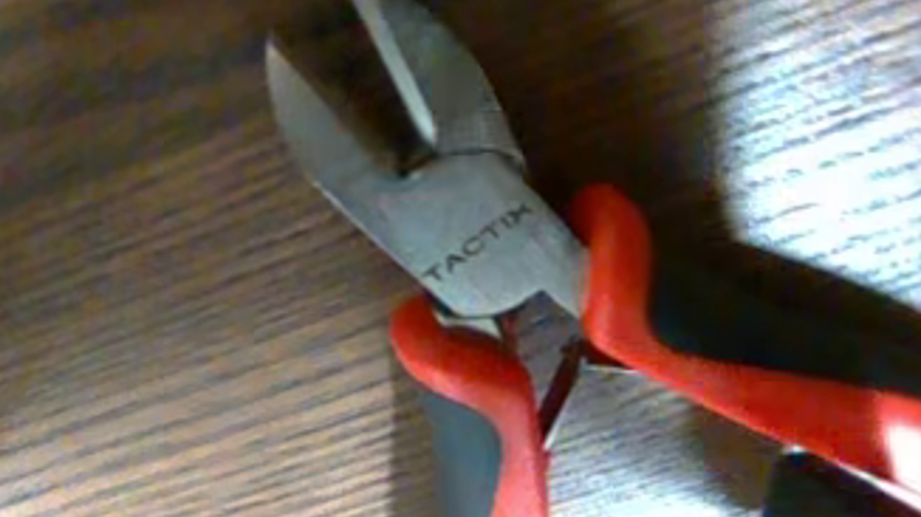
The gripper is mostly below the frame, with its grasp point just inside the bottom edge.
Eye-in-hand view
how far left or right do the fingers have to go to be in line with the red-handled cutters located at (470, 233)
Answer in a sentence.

For the fingers to line up with the red-handled cutters located at (470, 233), the hand should shift 12 mm to the right.

